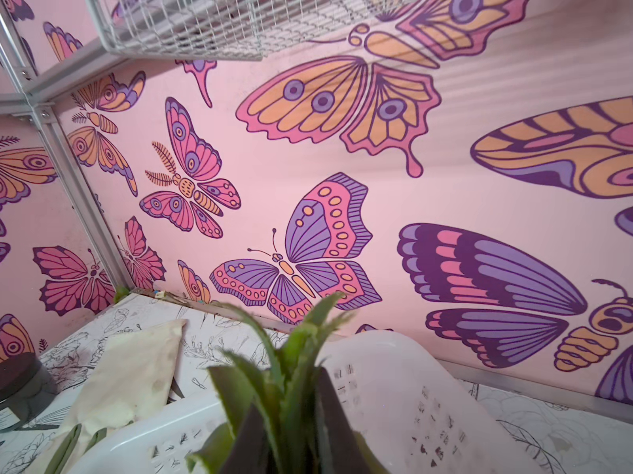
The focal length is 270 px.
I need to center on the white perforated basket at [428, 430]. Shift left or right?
My answer: right.

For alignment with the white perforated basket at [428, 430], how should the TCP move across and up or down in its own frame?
Move 9.6 cm to the right and 11.7 cm down.

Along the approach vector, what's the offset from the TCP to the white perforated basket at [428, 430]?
5.1 cm from the fingertips.

